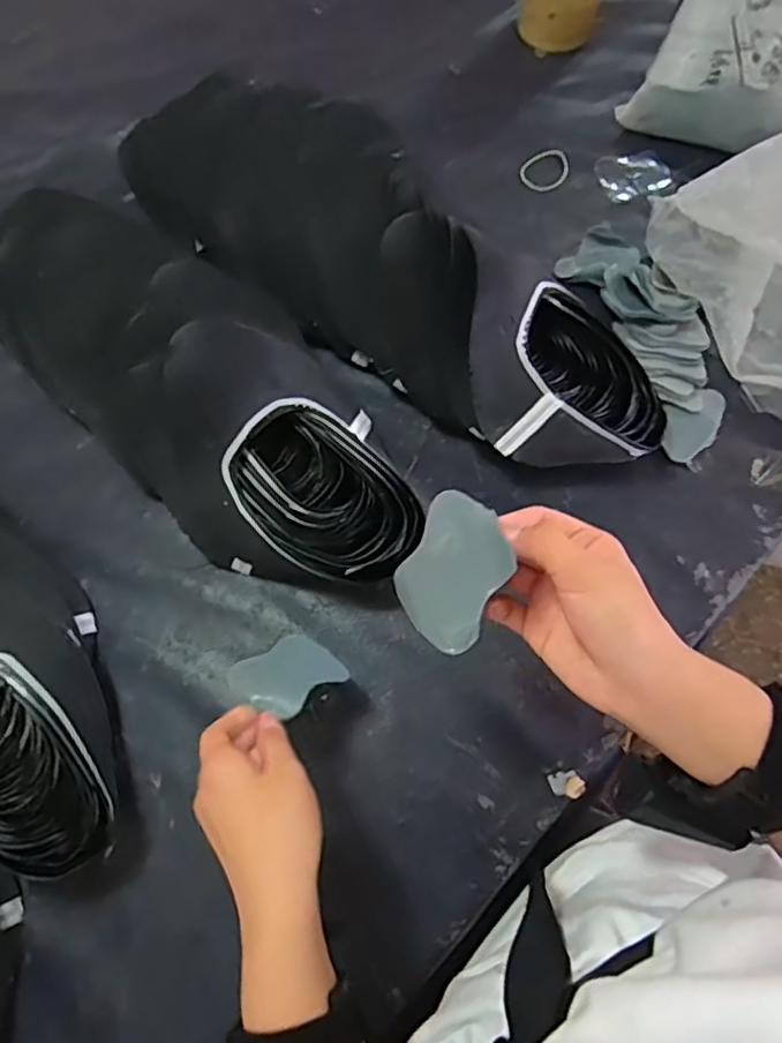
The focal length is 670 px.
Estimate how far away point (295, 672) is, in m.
0.467
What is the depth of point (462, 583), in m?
0.354
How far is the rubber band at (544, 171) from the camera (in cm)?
73.8
